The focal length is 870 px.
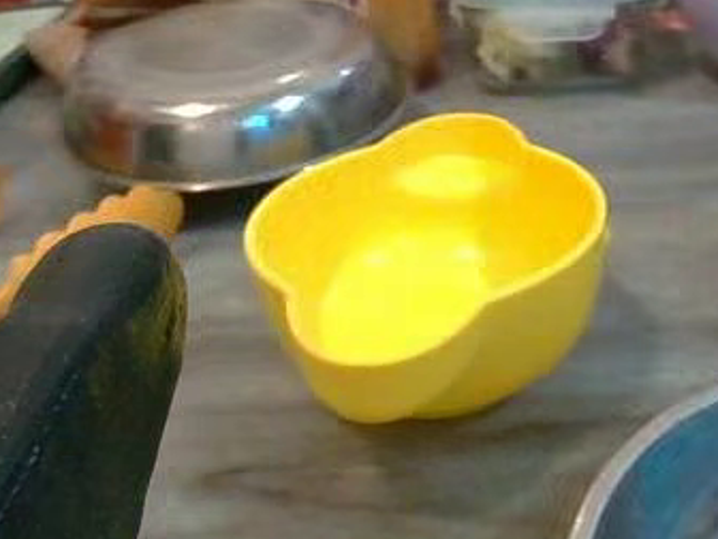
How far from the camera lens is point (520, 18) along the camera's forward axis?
433 millimetres

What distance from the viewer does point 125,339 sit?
0.268 ft

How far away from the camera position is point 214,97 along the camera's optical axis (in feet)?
1.247

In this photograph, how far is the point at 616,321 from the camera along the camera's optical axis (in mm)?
288

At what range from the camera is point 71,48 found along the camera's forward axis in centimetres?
52.7

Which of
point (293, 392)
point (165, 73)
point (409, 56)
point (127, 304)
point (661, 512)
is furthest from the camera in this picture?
point (409, 56)

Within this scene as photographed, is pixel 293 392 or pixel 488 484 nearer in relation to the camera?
pixel 488 484

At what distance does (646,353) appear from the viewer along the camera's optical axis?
27.2 centimetres

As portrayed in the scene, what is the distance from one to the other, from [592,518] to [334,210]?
145 mm

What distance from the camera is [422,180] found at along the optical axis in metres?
0.307

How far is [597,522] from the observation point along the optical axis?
0.592ft

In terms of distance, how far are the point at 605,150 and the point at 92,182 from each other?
9.97 inches

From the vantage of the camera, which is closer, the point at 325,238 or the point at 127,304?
the point at 127,304

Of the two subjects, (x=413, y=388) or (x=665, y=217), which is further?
(x=665, y=217)

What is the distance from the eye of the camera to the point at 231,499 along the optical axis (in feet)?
0.791

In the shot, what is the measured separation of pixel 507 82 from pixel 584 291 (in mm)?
259

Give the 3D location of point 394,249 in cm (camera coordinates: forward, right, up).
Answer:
(30.2, 1.3, 0.7)

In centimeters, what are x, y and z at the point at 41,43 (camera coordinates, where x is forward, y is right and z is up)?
(56.9, -20.7, 14.7)

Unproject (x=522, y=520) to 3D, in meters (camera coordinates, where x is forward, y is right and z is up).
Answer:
(0.222, 0.042, -0.065)

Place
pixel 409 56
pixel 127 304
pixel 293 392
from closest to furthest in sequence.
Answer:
pixel 127 304, pixel 293 392, pixel 409 56

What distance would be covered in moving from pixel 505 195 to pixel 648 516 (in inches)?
5.16

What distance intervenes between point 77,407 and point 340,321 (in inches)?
8.27

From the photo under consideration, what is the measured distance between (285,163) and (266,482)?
0.171 m
